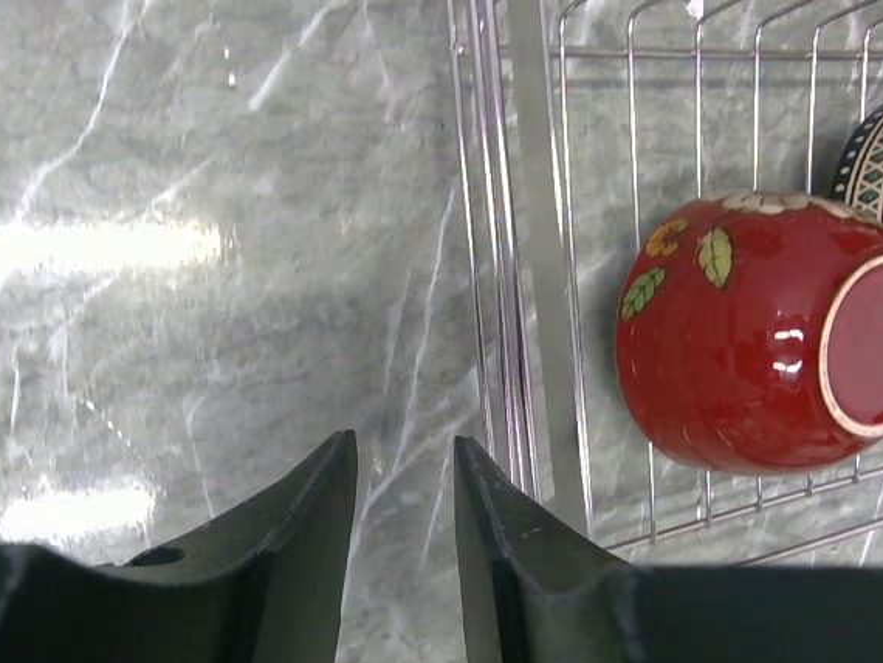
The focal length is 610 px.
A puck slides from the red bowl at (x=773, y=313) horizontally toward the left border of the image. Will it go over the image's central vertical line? yes
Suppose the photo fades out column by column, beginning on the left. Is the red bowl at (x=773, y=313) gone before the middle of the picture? no
